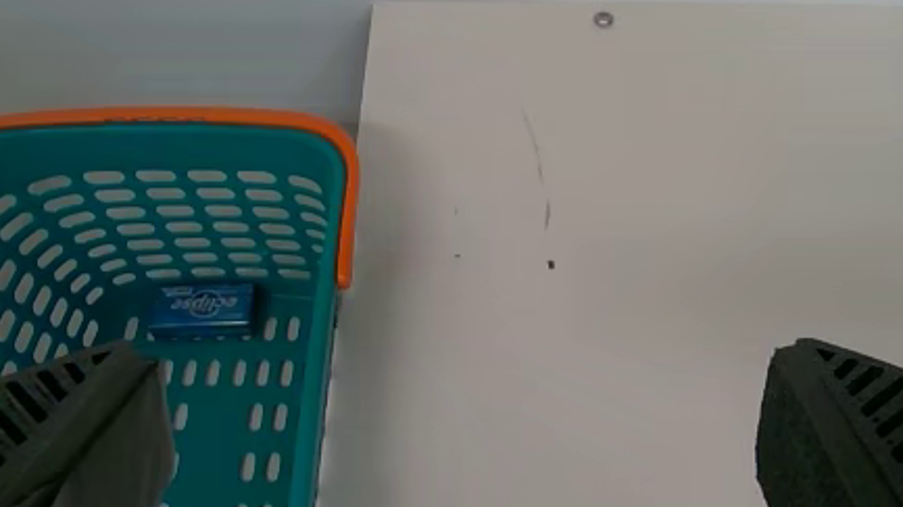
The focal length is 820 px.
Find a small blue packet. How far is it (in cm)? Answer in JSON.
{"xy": [190, 309], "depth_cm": 62.0}
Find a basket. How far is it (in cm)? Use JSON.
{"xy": [13, 247], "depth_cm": 53.1}
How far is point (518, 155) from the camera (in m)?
0.539
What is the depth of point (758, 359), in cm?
47.5
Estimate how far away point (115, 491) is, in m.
0.096
